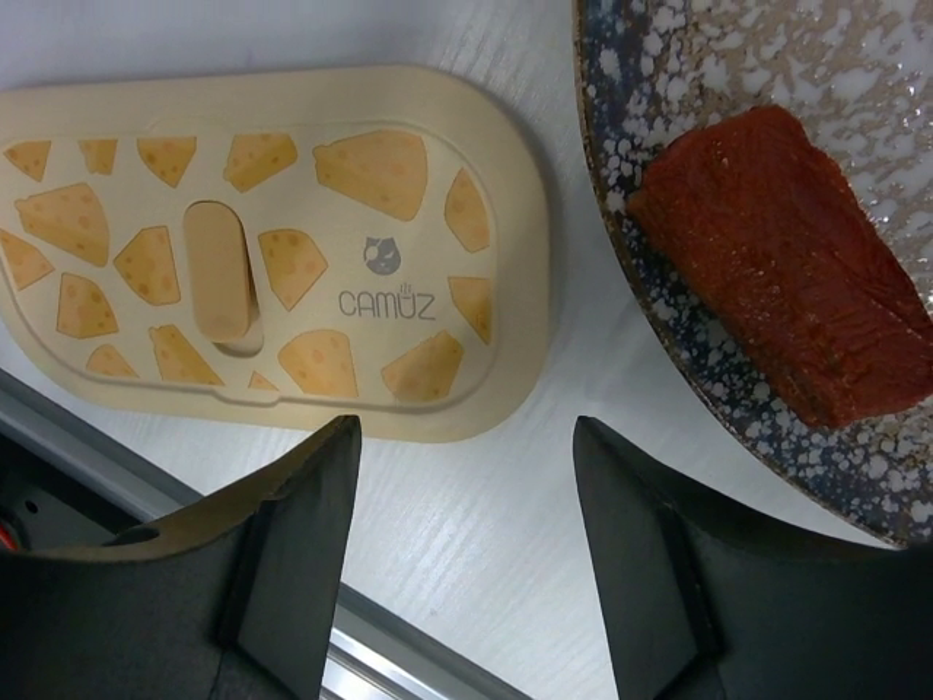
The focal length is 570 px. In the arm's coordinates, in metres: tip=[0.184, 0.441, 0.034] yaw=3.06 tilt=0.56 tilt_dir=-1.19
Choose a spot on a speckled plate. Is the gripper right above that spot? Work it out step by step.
Speckled plate: at (668, 66)
Where the gripper would land: (480, 404)
Offset right in the image ≈ 0.041 m
Offset up in the image ≈ 0.085 m
Image right, in the arm's axes = (cos(yaw), sin(yaw)) = (cos(3.06), sin(3.06)) = (-0.997, 0.082)
Image up, in the arm's axes = (-sin(yaw), cos(yaw)) = (-0.082, -0.997)
Move = offset right · image right + offset up · image up = 0.041 · (-0.997, 0.082) + 0.085 · (-0.082, -0.997) = (-0.048, -0.081) m
Goal = tip + move = (0.184, 0.441) + (-0.048, -0.081) = (0.136, 0.360) m
Distance to move = √((-0.048)² + (-0.081)²) = 0.094 m
Lined up (within 0.02 m)? 0.094 ≥ 0.02, so no
